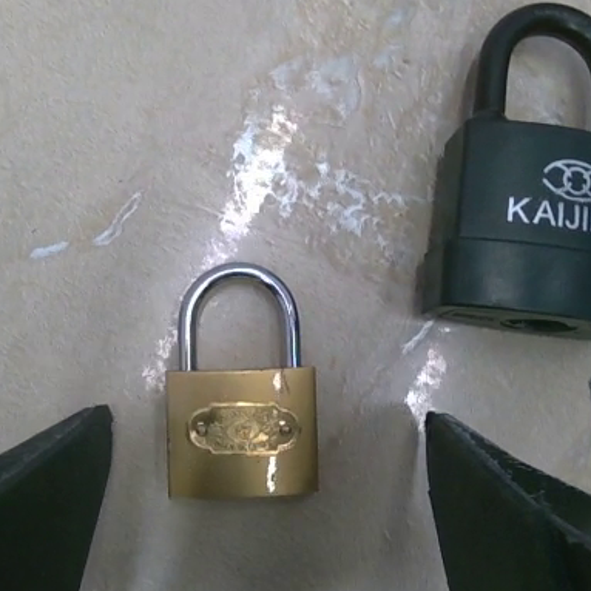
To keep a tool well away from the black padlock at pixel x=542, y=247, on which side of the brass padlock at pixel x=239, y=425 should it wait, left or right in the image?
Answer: left
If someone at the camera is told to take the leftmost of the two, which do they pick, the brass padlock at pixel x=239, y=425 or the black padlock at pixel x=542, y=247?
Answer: the brass padlock
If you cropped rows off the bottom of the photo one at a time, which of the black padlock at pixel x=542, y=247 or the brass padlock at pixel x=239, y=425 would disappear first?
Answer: the brass padlock
